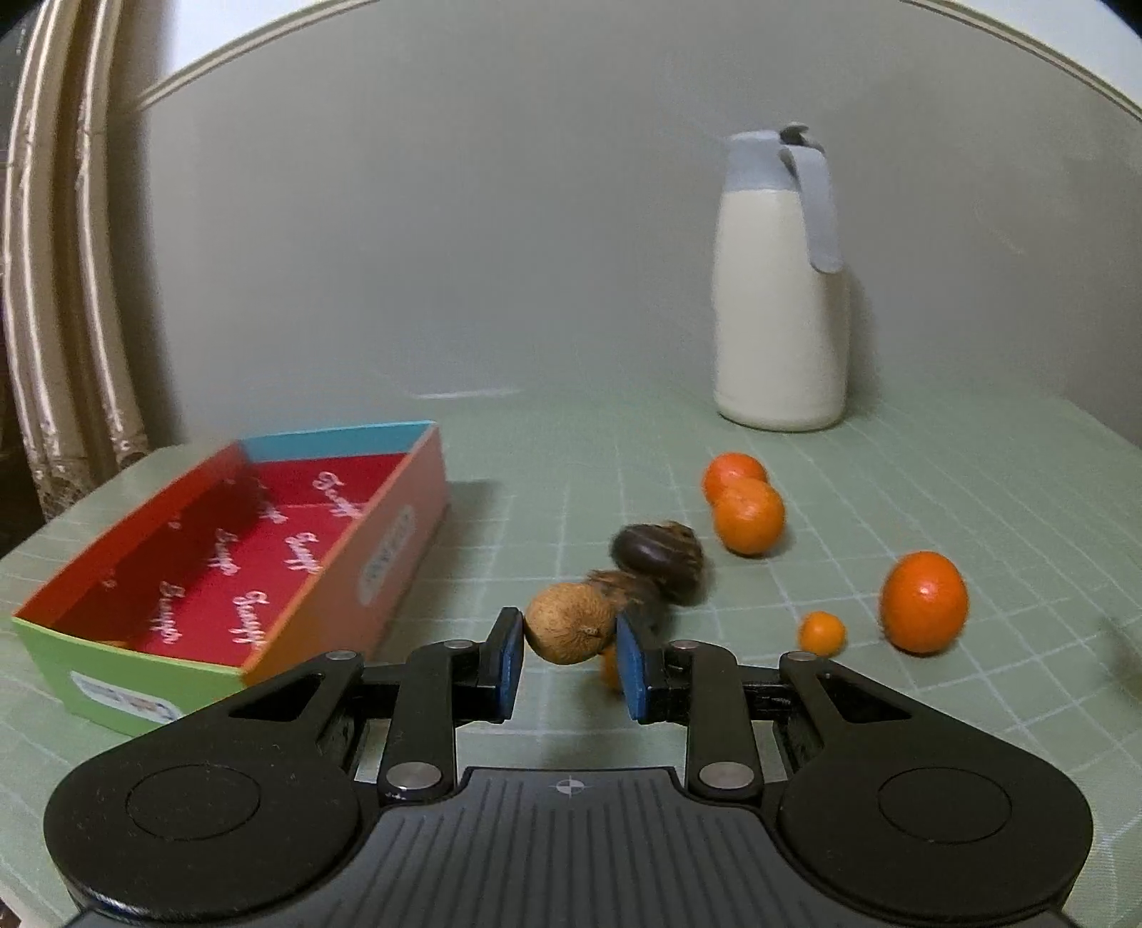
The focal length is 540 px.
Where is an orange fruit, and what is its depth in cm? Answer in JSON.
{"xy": [926, 591], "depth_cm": 18.1}
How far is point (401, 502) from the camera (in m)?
0.278
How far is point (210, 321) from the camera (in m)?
0.585
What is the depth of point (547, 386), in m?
0.597
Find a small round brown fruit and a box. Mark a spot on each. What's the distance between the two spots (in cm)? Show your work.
Small round brown fruit: at (569, 623), depth ≈ 14.5 cm
Box: at (283, 552), depth ≈ 31.5 cm
Difference in the image plane ≈ 18.9 cm
Depth difference = 31.5 - 14.5 = 17.0 cm
Distance = √(difference in the image plane² + depth difference²) = √(18.9² + 17.0²) = 25.4 cm
